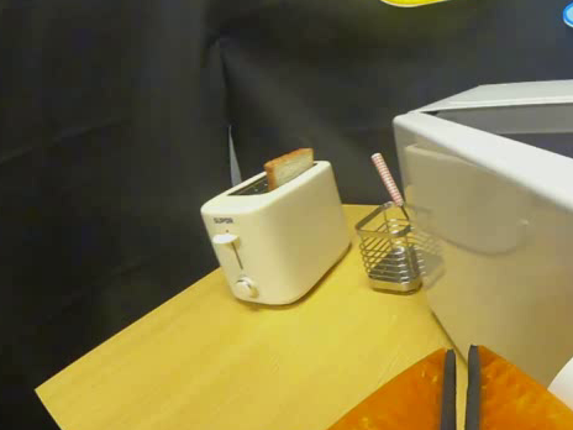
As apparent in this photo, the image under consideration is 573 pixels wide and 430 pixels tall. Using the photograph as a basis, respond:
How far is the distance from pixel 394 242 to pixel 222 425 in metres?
0.318

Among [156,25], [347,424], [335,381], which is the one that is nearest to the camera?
[347,424]

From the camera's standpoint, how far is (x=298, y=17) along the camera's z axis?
2.626 ft

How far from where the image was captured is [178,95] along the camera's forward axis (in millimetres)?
910

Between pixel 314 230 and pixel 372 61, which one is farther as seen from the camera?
pixel 372 61

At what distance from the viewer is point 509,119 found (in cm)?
27.0

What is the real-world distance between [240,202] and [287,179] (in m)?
0.076

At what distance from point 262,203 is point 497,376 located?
38.6cm

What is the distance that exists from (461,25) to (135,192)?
2.519 ft

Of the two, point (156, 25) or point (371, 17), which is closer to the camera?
point (371, 17)

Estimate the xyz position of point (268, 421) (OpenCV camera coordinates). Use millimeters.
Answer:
(-39, 214, 336)

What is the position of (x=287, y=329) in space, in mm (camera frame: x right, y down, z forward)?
(-8, 153, 471)

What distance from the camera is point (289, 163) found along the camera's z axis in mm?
537

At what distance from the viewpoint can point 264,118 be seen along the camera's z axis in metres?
0.947

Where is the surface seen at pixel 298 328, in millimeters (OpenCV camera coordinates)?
(5, 150, 466)

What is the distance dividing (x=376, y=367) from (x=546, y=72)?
0.580 metres

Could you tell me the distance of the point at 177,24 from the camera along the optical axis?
0.865m

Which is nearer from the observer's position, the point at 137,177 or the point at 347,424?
the point at 347,424

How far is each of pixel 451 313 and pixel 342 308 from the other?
0.193 metres

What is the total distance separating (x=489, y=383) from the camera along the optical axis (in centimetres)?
10.4

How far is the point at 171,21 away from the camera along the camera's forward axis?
0.854m

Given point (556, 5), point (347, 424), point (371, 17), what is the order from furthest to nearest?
point (371, 17) → point (556, 5) → point (347, 424)

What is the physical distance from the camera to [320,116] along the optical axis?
0.857 meters
